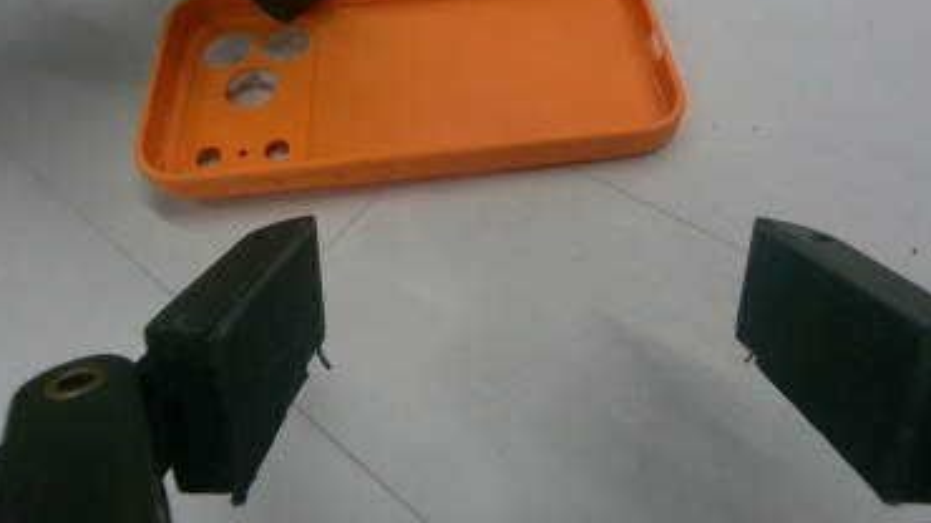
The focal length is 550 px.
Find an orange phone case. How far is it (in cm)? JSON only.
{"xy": [466, 69], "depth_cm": 17.6}
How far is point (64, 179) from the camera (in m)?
0.17
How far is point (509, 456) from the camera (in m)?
0.11
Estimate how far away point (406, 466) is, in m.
0.11
